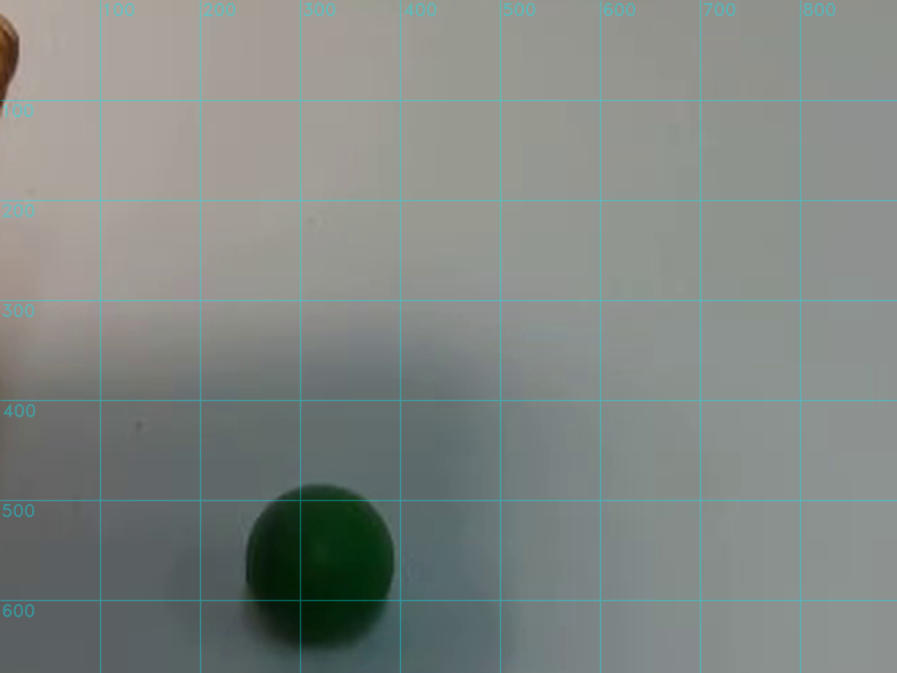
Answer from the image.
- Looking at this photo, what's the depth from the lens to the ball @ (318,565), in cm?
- 47.1cm
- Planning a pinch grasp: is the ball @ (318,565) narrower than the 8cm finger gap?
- yes
